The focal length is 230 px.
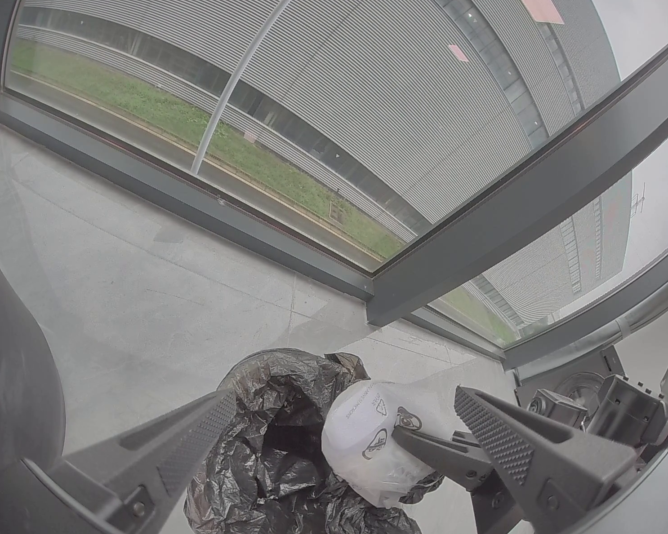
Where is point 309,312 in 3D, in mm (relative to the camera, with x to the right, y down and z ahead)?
(-65, 118, 595)

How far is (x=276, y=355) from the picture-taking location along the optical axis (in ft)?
0.73

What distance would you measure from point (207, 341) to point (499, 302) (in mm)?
1198

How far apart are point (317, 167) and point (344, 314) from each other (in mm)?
406

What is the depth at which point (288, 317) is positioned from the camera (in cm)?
54.8

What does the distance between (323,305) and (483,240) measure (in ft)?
1.47

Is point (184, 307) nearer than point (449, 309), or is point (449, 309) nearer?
point (184, 307)

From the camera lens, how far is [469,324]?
3.597 ft

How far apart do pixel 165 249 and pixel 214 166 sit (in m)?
0.22

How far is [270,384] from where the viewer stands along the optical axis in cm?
21.9

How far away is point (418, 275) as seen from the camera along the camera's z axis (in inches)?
24.81

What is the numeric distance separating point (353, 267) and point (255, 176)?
1.300 ft

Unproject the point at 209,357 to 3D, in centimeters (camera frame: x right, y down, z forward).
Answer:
(-23.0, 16.5, 38.3)

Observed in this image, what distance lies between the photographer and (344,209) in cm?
60.2

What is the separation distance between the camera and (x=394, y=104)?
15.81 inches

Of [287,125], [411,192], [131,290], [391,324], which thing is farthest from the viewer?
[391,324]

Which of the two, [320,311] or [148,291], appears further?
[320,311]

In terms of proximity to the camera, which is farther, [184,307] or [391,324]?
[391,324]

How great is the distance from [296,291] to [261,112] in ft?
1.40

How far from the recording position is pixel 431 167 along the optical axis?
0.51 metres

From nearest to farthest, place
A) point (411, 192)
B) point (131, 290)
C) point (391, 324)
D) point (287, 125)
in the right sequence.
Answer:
point (131, 290), point (287, 125), point (411, 192), point (391, 324)

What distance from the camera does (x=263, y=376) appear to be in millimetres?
202

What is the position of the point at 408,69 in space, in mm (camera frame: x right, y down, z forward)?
(136, -373, 349)
